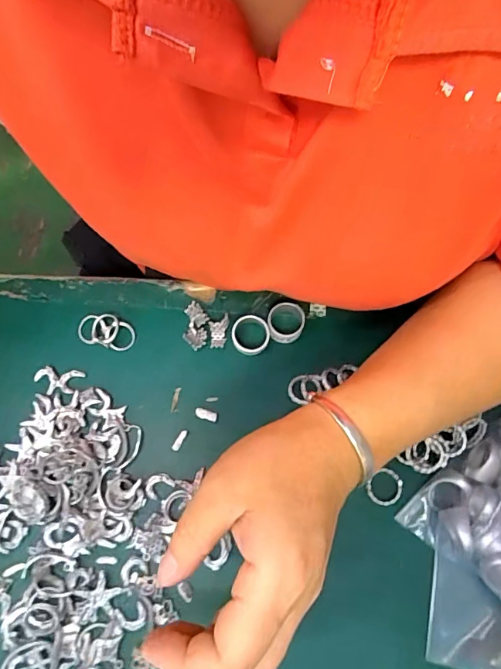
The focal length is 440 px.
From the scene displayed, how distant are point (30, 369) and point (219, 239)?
0.18 metres

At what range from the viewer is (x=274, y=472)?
192 millimetres

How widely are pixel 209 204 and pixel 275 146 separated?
49 millimetres

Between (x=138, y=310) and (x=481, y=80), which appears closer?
(x=481, y=80)

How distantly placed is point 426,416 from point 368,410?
0.03m

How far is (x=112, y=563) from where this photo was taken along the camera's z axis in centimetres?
28.8

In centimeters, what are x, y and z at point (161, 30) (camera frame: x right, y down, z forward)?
(-3.1, -10.5, 15.2)

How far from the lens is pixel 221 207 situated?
230 millimetres

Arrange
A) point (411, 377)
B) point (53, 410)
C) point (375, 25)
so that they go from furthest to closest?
point (53, 410) → point (411, 377) → point (375, 25)

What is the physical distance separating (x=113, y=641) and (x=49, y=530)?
0.08 metres

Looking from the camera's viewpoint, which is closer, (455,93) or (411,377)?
(455,93)

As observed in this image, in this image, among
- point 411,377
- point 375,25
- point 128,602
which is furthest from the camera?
point 128,602

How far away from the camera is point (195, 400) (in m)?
0.32

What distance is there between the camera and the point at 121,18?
148mm

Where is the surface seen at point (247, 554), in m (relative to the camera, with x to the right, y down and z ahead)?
(-0.001, 0.091, 0.181)

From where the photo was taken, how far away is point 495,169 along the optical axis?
0.564 ft

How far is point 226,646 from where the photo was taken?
16.7 cm

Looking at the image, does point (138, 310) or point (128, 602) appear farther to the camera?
point (138, 310)

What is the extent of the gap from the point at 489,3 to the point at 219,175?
0.404 ft

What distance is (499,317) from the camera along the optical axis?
0.742 feet

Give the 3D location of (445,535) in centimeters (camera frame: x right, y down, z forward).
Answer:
(13.1, 13.5, 29.4)

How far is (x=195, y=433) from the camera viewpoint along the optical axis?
314mm

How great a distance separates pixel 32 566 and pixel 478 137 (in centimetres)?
34.2
